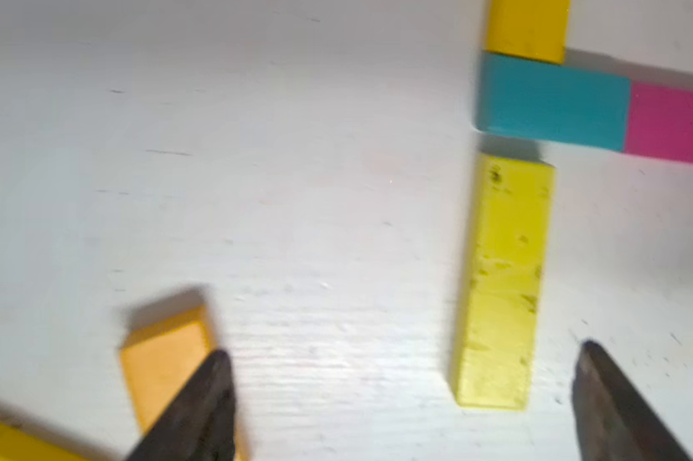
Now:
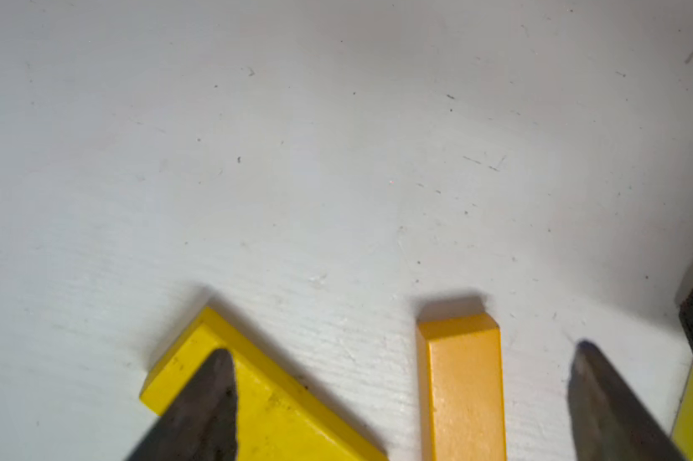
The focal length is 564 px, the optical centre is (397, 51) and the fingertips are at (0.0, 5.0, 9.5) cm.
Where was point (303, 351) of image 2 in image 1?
[5, 390]
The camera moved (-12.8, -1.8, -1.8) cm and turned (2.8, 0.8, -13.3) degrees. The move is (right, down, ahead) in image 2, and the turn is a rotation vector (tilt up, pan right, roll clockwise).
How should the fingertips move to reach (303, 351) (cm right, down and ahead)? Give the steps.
Match in image 1: (5, 390)
Lens distortion: small
Corrected for the turn = (5, 390) rotated by (-2.8, -0.8, 13.3) degrees = (-91, 327)
Parallax in x = -91 − 303 = -394 px
Pixels from centre = -91 − 397 = -488 px
Depth = (focal length × move right − pixels from centre × move ahead) ÷ parallax = (564 × (-12.8) − (-488) × (-1.8)) ÷ (-394) = (-7219.2 − 878.4) ÷ (-394) = -8097.6 ÷ (-394) = 20.6 cm
Right of the camera ≈ -3.4 cm
Down from the camera ≈ 10.3 cm
From the fingertips = (right, down, depth) − fingertips = (-3.4, 10.3, 20.6) − (0.0, 5.0, 9.5) = (-3.4, 5.3, 11.1) cm
Would closing now pinch that exact spot? no
